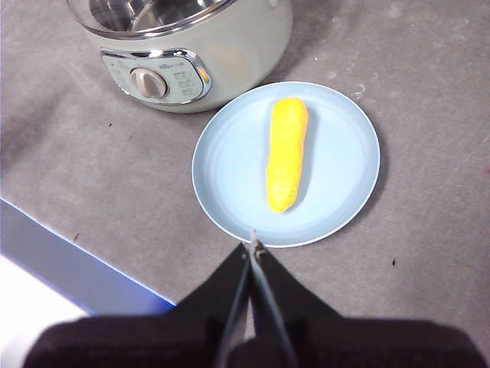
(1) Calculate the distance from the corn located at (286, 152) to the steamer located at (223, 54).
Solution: Measured point to point, the corn located at (286, 152) and the steamer located at (223, 54) are 0.122 m apart.
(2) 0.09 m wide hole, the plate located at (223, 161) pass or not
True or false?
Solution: False.
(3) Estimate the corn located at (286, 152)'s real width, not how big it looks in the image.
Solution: The corn located at (286, 152) is roughly 0.035 m across.
